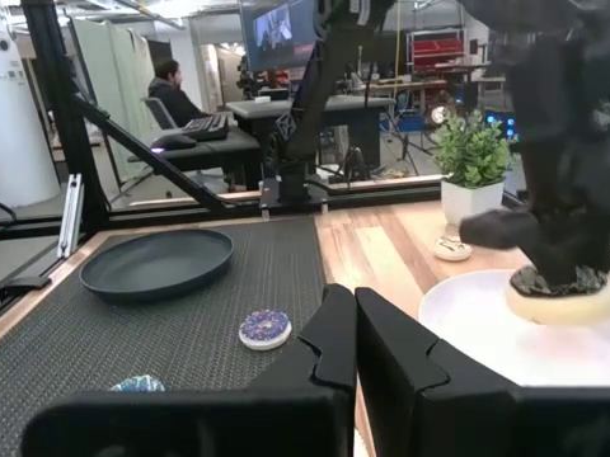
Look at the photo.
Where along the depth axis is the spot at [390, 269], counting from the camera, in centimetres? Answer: 51.7
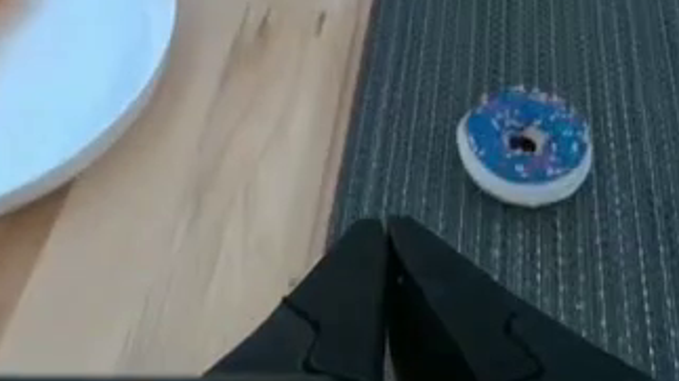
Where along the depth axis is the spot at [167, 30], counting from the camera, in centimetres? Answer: 28.9
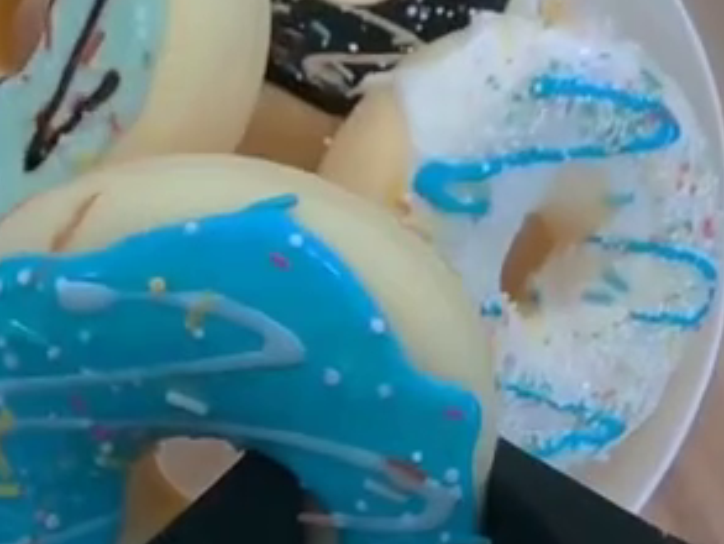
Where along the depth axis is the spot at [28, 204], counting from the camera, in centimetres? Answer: 8.9
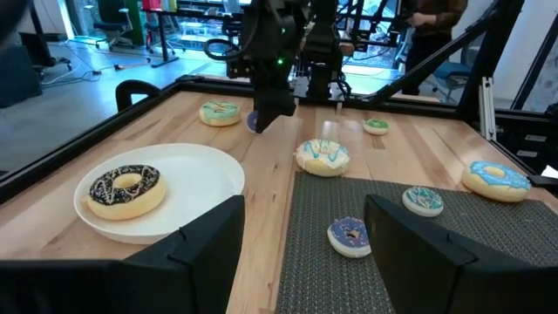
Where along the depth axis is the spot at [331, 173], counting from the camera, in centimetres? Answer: 40.8
